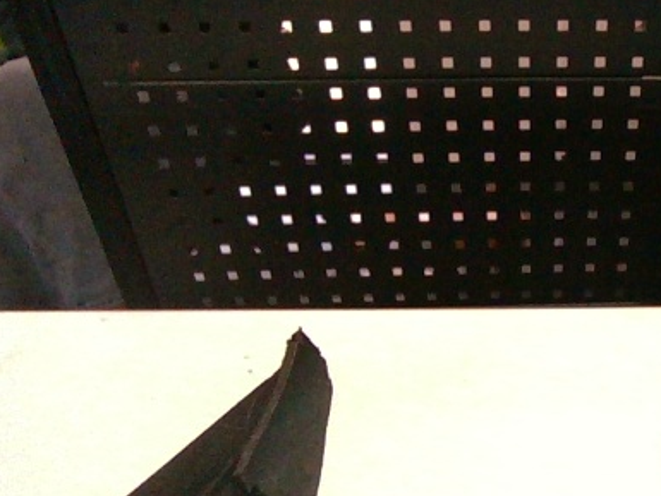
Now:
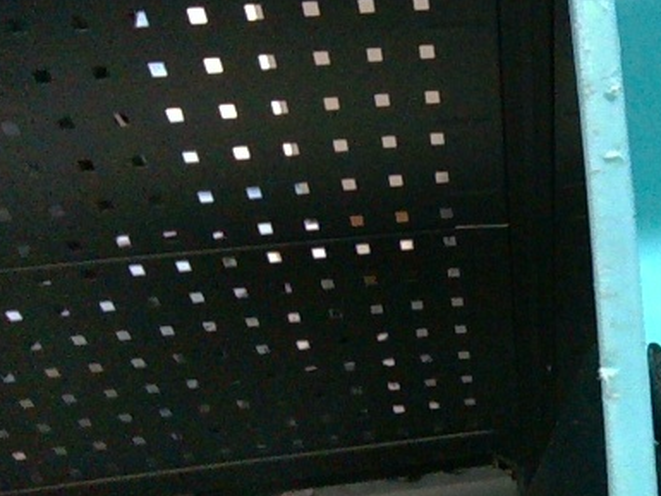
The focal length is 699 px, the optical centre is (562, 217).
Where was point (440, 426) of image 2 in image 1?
[591, 292]
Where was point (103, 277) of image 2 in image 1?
[351, 95]
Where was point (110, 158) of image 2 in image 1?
out of view
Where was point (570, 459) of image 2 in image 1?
on the gripper
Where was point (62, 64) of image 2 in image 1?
out of view
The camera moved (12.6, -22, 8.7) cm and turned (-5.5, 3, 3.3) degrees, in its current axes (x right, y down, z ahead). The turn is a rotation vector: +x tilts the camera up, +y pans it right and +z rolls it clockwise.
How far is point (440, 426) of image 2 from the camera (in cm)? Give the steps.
Match in image 1: (591, 292)
Lens distortion: small
Without the rotation = (591, 292) rotated by (5.5, -3, -3.3) degrees = (557, 224)
Disparity in y = 224 - 426 = -202 px
Pixels from centre = 224 - 217 = 7 px
Depth = (focal length * move down - pixels from centre * move ahead) / disparity = (699 * (-22) - 7 * 8.7) / (-202) = (-15378 - 60.9) / (-202) = -15438.9 / (-202) = 76.4 cm
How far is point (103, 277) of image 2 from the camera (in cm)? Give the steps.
Match in image 1: (351, 95)
Lens distortion: small
Without the rotation = (351, 95) rotated by (5.5, -3, -3.3) degrees = (296, 36)
Disparity in y = 36 - 277 = -241 px
Pixels from centre = 36 - 217 = -181 px
Depth = (focal length * move down - pixels from centre * move ahead) / disparity = (699 * (-22) - (-181) * 8.7) / (-241) = (-15378 - (-1574.7)) / (-241) = -13803.3 / (-241) = 57.3 cm
